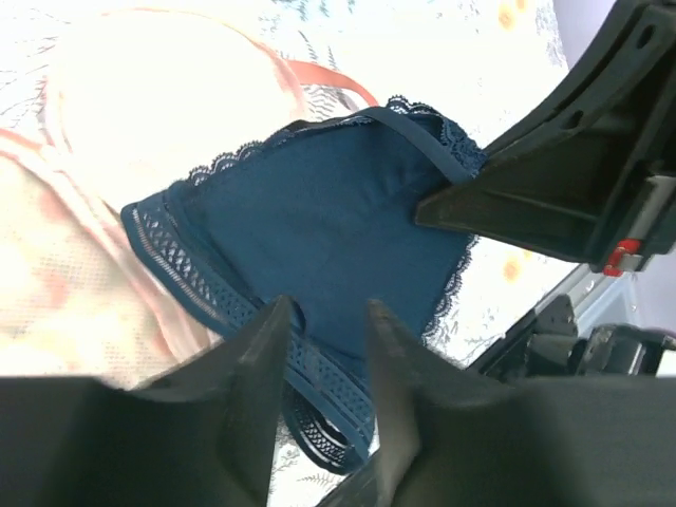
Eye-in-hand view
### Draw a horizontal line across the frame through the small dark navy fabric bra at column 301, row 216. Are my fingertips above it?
No.

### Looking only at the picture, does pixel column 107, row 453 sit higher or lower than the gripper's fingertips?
Pixel column 107, row 453 is lower in the picture.

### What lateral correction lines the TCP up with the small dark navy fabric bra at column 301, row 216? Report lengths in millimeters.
For the small dark navy fabric bra at column 301, row 216: 13 mm to the left.

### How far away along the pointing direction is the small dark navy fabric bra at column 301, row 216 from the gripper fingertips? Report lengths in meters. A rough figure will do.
Approx. 0.06 m.

